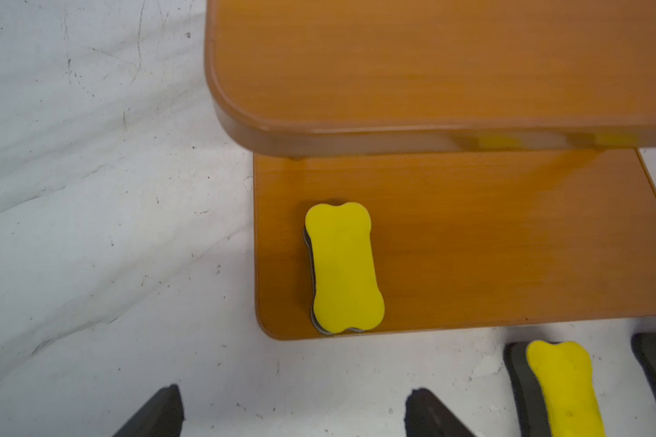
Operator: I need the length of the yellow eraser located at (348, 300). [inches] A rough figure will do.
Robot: Approximately 3 in.
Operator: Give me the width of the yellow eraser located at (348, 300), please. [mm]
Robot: Approximately 36 mm.
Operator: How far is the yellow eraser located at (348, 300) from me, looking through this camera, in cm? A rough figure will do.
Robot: Approximately 17 cm.
